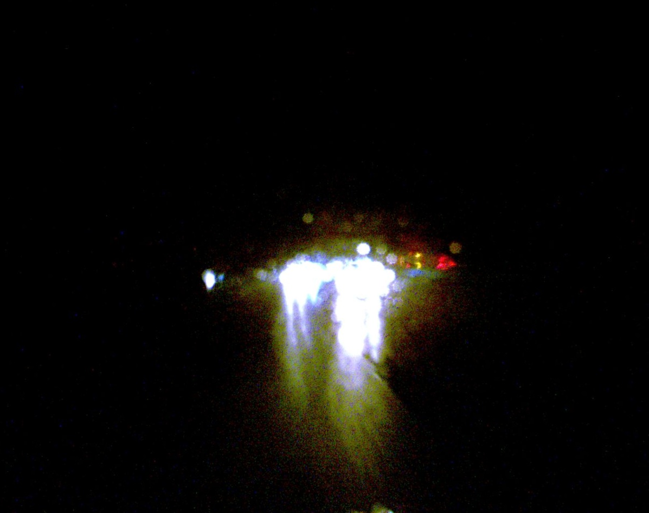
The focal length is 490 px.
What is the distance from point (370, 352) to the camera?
9.18 m

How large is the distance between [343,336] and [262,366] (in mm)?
3481

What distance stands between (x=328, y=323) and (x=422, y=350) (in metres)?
4.68

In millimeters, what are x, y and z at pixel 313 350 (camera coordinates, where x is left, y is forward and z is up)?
(205, 9395, -1795)

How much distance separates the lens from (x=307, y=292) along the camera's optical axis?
27.3 m

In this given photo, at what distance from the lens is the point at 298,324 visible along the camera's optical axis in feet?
43.9

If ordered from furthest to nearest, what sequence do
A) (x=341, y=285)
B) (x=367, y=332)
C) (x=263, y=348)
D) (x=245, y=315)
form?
1. (x=341, y=285)
2. (x=245, y=315)
3. (x=367, y=332)
4. (x=263, y=348)

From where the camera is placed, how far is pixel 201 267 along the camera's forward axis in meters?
32.2

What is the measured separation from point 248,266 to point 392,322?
3935 centimetres

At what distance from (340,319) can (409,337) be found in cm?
408

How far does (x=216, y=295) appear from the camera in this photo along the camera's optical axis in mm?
26651

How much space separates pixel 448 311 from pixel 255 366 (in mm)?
9825

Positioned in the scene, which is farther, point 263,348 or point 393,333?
point 393,333

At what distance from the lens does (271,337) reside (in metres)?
11.3

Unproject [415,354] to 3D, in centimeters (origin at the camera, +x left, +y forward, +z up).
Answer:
(-162, 895, -175)

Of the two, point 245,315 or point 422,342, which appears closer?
point 422,342

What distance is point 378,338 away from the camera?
426 inches

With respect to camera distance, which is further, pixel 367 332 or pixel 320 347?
pixel 367 332

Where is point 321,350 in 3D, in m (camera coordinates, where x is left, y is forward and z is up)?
(0.04, 9.38, -1.79)

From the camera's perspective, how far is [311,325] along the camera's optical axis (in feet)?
43.5

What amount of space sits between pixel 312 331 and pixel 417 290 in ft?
55.0

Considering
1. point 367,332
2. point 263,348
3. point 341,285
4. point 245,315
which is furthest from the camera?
point 341,285

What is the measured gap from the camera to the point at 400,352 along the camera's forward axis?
9.13 meters
